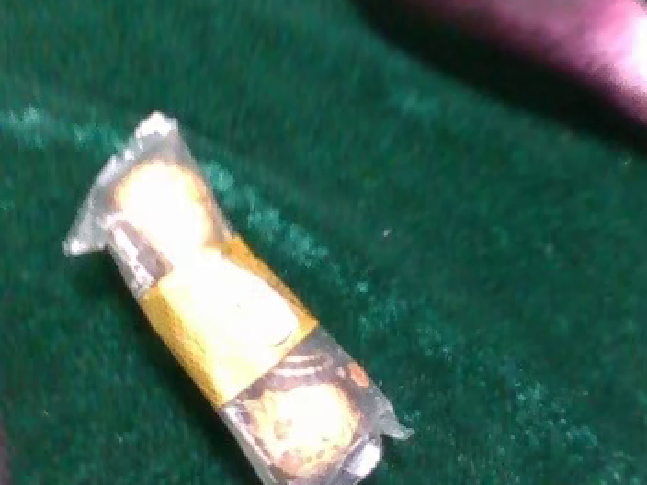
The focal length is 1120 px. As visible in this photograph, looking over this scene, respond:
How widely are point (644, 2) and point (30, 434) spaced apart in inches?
10.75

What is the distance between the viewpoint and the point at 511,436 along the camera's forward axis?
1.287 ft

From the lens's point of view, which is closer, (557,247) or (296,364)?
(296,364)

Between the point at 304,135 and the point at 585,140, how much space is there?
10.6 cm

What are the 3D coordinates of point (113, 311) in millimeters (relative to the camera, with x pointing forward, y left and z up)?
(382, 70, -23)

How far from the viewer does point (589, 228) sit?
409 millimetres

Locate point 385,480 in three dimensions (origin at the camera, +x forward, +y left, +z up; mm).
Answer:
(384, -21, -80)

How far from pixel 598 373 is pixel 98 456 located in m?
0.174

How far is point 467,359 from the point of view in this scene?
395mm

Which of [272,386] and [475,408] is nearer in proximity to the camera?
[272,386]

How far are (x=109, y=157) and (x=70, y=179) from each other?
15 mm

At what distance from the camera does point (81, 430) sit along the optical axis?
37.5cm

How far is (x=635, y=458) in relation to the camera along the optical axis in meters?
0.396

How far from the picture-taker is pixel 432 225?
1.316 ft

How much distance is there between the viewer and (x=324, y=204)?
1.304 ft

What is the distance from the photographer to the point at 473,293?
1.309 ft

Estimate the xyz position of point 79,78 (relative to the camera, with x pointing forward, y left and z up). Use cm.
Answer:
(39.4, 8.4, 5.7)

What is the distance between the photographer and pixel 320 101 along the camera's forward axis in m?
0.404

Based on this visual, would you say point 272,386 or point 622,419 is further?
point 622,419

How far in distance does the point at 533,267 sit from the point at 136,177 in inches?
5.71

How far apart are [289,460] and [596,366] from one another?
121mm
